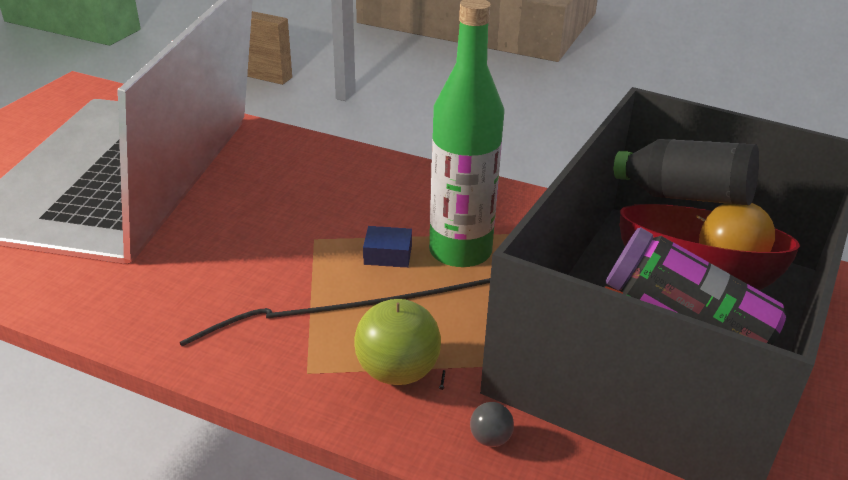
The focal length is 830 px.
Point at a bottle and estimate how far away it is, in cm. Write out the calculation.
Pixel: (466, 149)
Edge pixels: (433, 132), (502, 134)
Span in pixels = √((502 − 433)² + (134 − 132)²) = 69 px
True span ≈ 7.3 cm
Depth = focal length × true span / span in pixels = 830 × 7.3 / 69 = 87.8 cm
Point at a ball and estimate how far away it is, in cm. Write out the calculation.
Pixel: (492, 424)
Edge pixels: (492, 402), (492, 446)
Span in pixels = 446 − 402 = 44 px
True span ≈ 3.8 cm
Depth = focal length × true span / span in pixels = 830 × 3.8 / 44 = 71.7 cm
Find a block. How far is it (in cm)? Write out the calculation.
Pixel: (387, 246)
Edge pixels: (363, 245), (411, 248)
Span in pixels = √((411 − 363)² + (248 − 245)²) = 48 px
True span ≈ 5.5 cm
Depth = focal length × true span / span in pixels = 830 × 5.5 / 48 = 95.1 cm
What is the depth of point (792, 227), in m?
0.956
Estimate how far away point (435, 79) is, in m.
2.975
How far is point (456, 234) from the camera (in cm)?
93.7
